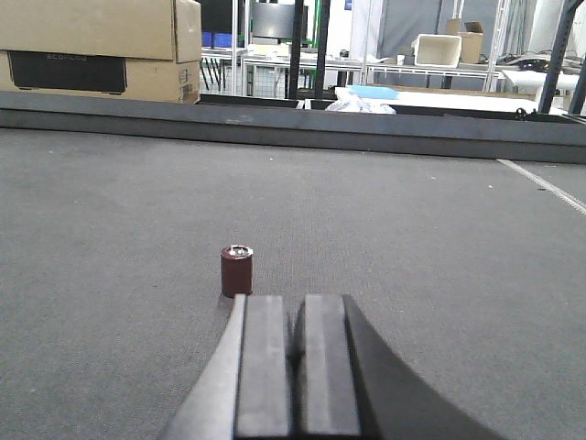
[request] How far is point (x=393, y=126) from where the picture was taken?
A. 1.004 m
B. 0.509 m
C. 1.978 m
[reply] A
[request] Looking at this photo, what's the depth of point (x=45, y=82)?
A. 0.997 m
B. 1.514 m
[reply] A
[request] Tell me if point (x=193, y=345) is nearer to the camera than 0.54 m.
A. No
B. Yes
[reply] B
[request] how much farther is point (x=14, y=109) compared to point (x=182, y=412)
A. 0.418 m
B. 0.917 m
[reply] B
